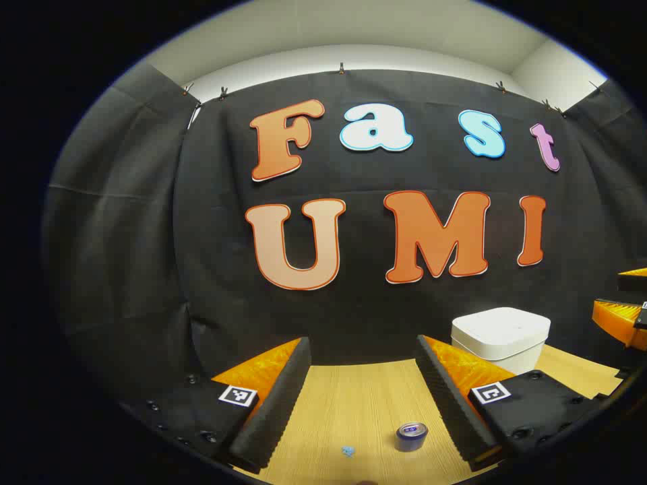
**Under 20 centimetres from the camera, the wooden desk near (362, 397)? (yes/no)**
no

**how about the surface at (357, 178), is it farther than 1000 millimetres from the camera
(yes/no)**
no

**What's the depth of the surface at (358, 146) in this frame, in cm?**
Looks like 61.8 centimetres.

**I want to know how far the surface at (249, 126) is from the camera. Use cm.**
Looks like 69.2 centimetres.

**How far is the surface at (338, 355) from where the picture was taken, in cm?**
63.0 centimetres, roughly.

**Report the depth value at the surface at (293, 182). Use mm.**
Roughly 653 millimetres from the viewpoint.

